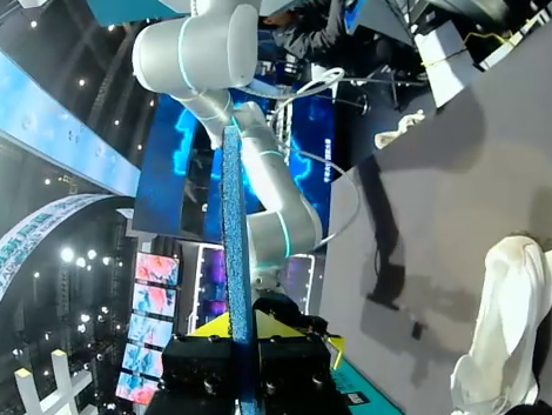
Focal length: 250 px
Question: How far from the camera would you say the point at 351,55 is?
Answer: 1.20 m

Question: Is the point at 113,406 in excess of 10 m from the lens?
Answer: Nope

Question: Figure out whether the point at 458,267 or the point at 330,121 is nearer the camera.
Answer: The point at 458,267

Question: distance camera the point at 312,121
Answer: 2.58 m

Question: how far the point at 458,267 from the point at 159,323
Answer: 7.05 m

Question: distance from camera to the point at 159,323?
Answer: 5.67 m

Question: How much distance separates the camera from the point at 168,249?
Answer: 6.11 m

